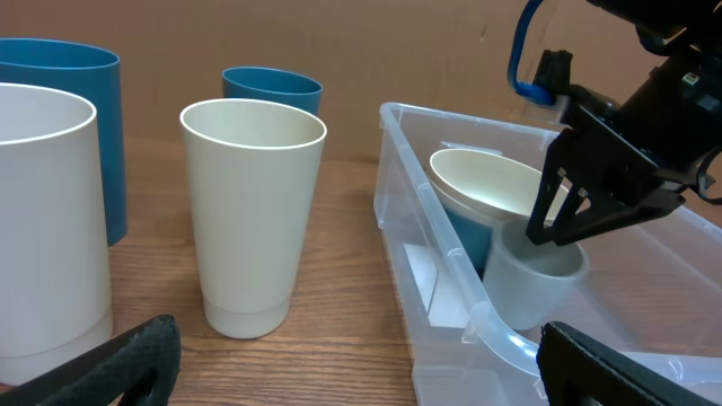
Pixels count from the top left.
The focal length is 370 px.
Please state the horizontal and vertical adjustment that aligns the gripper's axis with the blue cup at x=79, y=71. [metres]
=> left by 0.202 m, then up by 0.044 m
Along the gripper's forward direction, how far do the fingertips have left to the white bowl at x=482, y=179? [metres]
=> approximately 0.368 m
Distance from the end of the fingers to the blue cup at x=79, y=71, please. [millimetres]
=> approximately 290 mm
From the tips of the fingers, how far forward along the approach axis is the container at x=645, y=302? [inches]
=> approximately 8.2 in
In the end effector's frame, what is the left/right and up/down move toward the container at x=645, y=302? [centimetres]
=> right by 27.9 cm, then down by 17.2 cm
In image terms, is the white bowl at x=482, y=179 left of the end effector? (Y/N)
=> N
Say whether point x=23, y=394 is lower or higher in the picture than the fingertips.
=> lower
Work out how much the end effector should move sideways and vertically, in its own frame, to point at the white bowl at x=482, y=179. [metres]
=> right by 0.154 m, then down by 0.107 m
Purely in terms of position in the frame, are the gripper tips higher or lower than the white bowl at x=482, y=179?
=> lower
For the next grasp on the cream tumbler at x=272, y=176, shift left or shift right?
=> left
